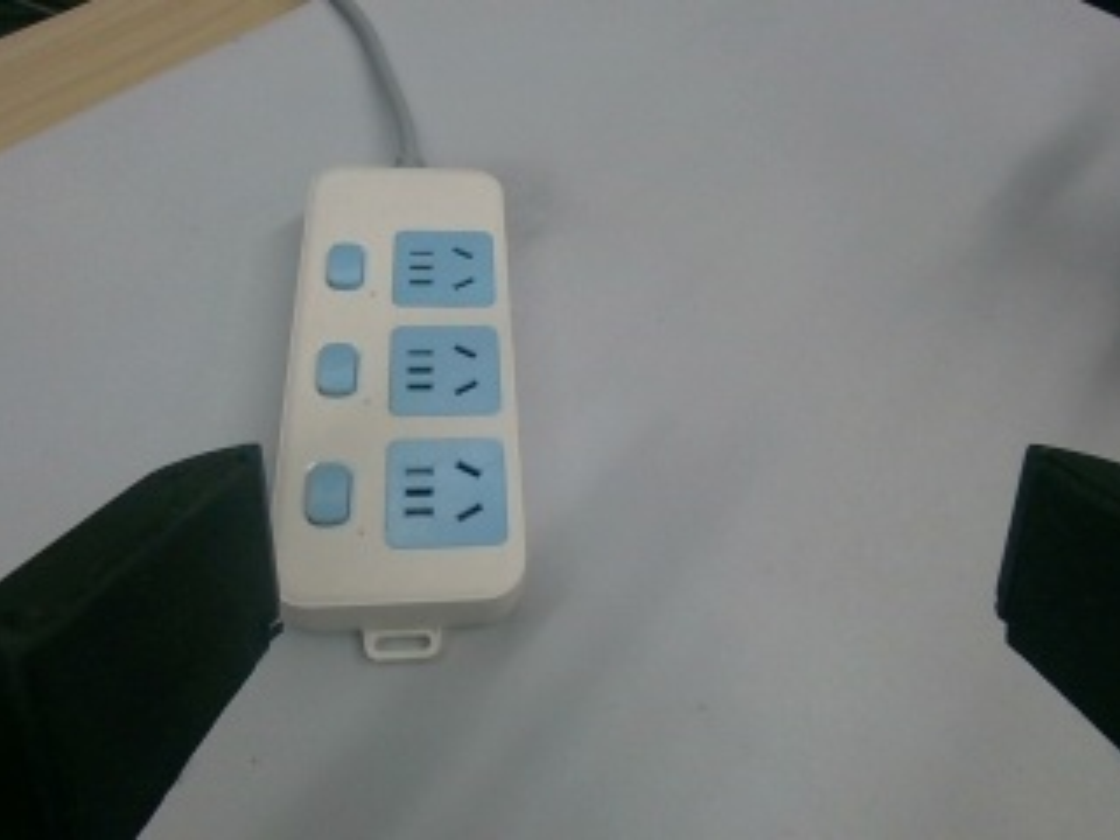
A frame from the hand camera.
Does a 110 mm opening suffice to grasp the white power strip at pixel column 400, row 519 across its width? Yes
